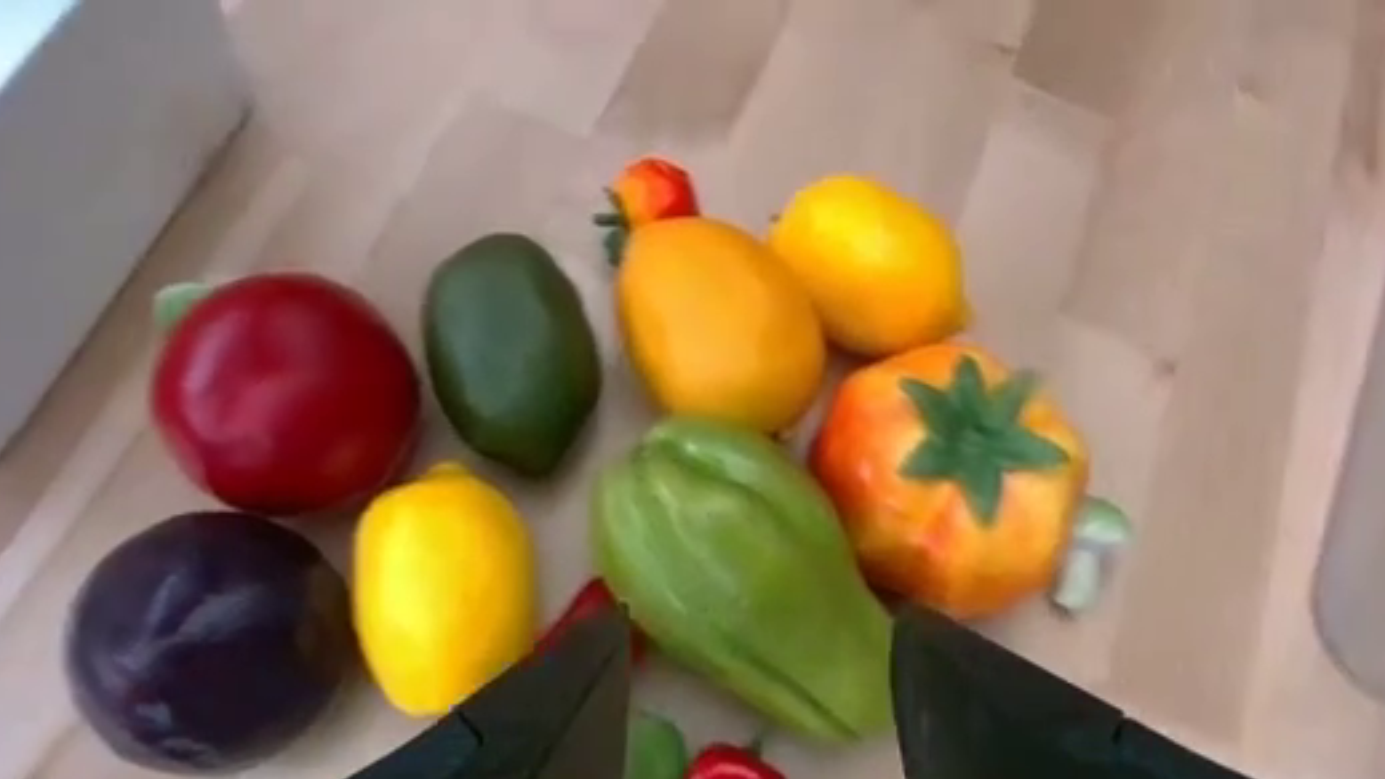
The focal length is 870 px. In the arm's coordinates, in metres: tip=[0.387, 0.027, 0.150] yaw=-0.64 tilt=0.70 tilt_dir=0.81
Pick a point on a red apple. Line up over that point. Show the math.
Red apple: at (286, 393)
Where the gripper would land: (678, 728)
Offset right in the picture ≈ -0.107 m
Offset up in the picture ≈ 0.081 m
Picture right, in the arm's axes = (cos(yaw), sin(yaw)) = (cos(-0.64), sin(-0.64)) = (0.802, -0.597)
Picture up, in the arm's axes = (-sin(yaw), cos(yaw)) = (0.597, 0.802)
Move = offset right × picture right + offset up × picture up = -0.107 × (0.802, -0.597) + 0.081 × (0.597, 0.802) = (-0.037, 0.129) m
Goal = tip + move = (0.387, 0.027) + (-0.037, 0.129) = (0.350, 0.156) m
Length of the move = √((-0.037)² + 0.129²) = 0.134 m
Lined up before moving (within 0.02 m)? 0.134 ≥ 0.02, so no
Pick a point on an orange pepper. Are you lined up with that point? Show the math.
Orange pepper: at (951, 478)
Where the gripper would land: (678, 728)
Offset right in the picture ≈ 0.070 m
Offset up in the picture ≈ 0.062 m
Picture right, in the arm's axes = (cos(yaw), sin(yaw)) = (cos(-0.64), sin(-0.64)) = (0.802, -0.597)
Picture up, in the arm's axes = (-sin(yaw), cos(yaw)) = (0.597, 0.802)
Move = offset right × picture right + offset up × picture up = 0.070 × (0.802, -0.597) + 0.062 × (0.597, 0.802) = (0.093, 0.008) m
Goal = tip + move = (0.387, 0.027) + (0.093, 0.008) = (0.480, 0.035) m
Length of the move = √(0.093² + 0.008²) = 0.093 m
Lined up (within 0.02 m)? 0.093 ≥ 0.02, so no
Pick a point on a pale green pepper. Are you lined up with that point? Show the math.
Pale green pepper: at (740, 572)
Where the gripper would land: (678, 728)
Offset right in the picture ≈ 0.011 m
Offset up in the picture ≈ 0.033 m
Picture right, in the arm's axes = (cos(yaw), sin(yaw)) = (cos(-0.64), sin(-0.64)) = (0.802, -0.597)
Picture up, in the arm's axes = (-sin(yaw), cos(yaw)) = (0.597, 0.802)
Move = offset right × picture right + offset up × picture up = 0.011 × (0.802, -0.597) + 0.033 × (0.597, 0.802) = (0.029, 0.020) m
Goal = tip + move = (0.387, 0.027) + (0.029, 0.020) = (0.416, 0.047) m
Length of the move = √(0.029² + 0.020²) = 0.035 m
Lined up (within 0.02 m)? 0.035 ≥ 0.02, so no
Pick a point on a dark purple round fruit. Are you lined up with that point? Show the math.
Dark purple round fruit: at (204, 641)
Where the gripper would land: (678, 728)
Offset right in the picture ≈ -0.119 m
Offset up in the picture ≈ 0.017 m
Picture right, in the arm's axes = (cos(yaw), sin(yaw)) = (cos(-0.64), sin(-0.64)) = (0.802, -0.597)
Picture up, in the arm's axes = (-sin(yaw), cos(yaw)) = (0.597, 0.802)
Move = offset right × picture right + offset up × picture up = -0.119 × (0.802, -0.597) + 0.017 × (0.597, 0.802) = (-0.085, 0.085) m
Goal = tip + move = (0.387, 0.027) + (-0.085, 0.085) = (0.302, 0.112) m
Length of the move = √((-0.085)² + 0.085²) = 0.120 m
Lined up (within 0.02 m)? 0.120 ≥ 0.02, so no
